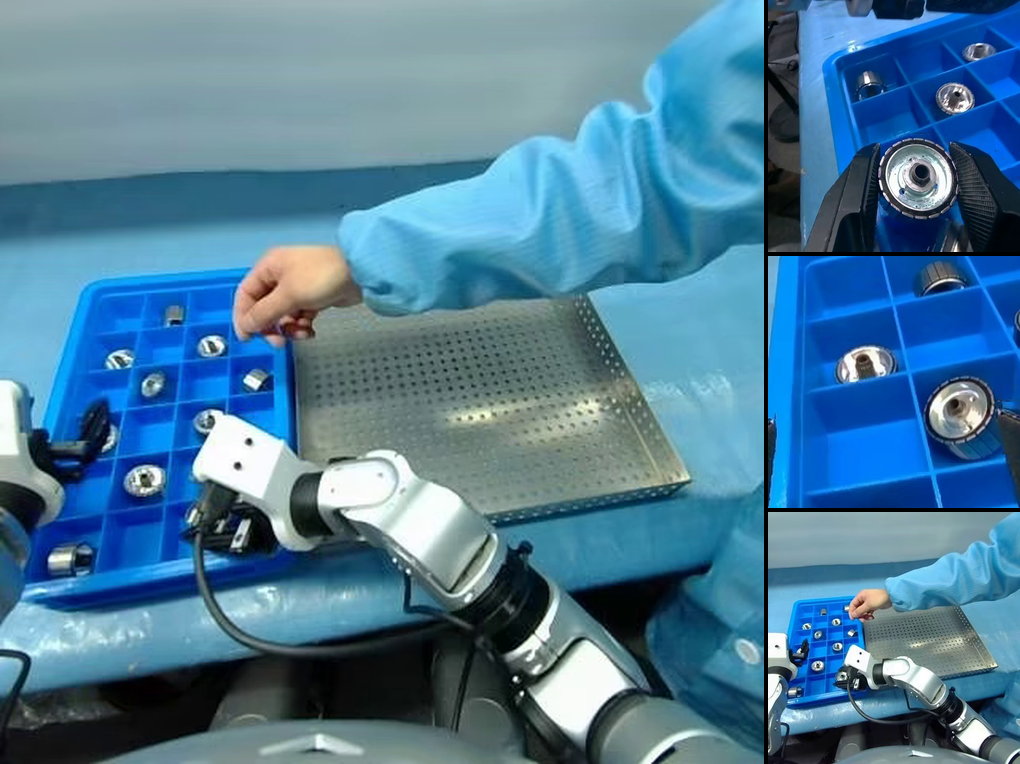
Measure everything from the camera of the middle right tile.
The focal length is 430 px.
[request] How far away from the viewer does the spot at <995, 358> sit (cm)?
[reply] 21.6 centimeters
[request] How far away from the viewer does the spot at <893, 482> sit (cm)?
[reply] 17.6 centimeters
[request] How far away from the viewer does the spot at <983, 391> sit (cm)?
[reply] 20.6 centimeters
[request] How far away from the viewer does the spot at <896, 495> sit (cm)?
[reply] 18.0 centimeters
